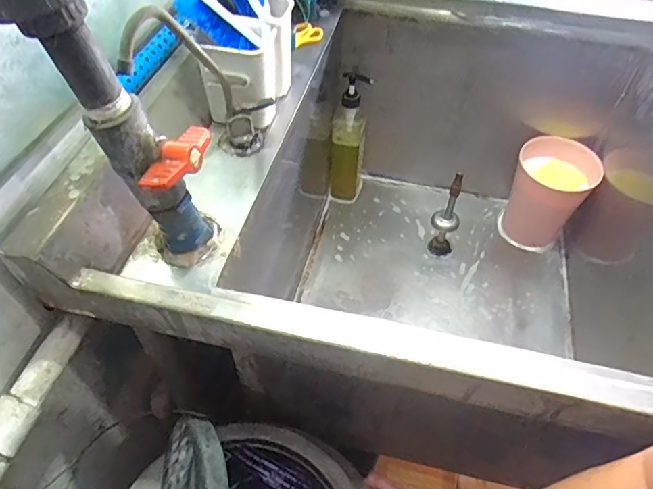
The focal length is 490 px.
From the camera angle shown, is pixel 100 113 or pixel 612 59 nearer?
pixel 100 113

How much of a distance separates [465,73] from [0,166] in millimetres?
879

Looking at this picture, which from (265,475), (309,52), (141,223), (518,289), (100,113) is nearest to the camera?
(100,113)

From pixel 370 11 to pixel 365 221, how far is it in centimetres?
43.2

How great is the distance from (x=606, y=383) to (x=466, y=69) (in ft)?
2.579

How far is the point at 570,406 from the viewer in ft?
1.302

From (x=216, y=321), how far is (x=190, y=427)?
14.9cm

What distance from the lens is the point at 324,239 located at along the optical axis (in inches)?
41.90

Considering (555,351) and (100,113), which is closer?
(100,113)

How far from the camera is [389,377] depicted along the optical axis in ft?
1.404

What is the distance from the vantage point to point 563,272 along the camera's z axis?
1029 millimetres

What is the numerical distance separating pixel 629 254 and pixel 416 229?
0.494 meters

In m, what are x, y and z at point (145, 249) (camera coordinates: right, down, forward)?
(-0.188, 0.005, 0.511)

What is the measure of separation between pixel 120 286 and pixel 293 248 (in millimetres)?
641

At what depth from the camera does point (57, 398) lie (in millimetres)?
595

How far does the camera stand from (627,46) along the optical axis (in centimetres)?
86.2

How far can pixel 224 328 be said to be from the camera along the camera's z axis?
0.435 metres

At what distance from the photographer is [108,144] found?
39.3 centimetres

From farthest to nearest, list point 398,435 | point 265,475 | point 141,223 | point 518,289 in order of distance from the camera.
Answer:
point 518,289 > point 398,435 > point 265,475 > point 141,223

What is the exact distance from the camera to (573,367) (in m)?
0.418

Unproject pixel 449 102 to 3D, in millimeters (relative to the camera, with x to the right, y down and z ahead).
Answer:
(280, -323, 1117)

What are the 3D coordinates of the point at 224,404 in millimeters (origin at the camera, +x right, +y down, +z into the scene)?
(-217, 341, 1035)

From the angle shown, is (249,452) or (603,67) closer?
(249,452)
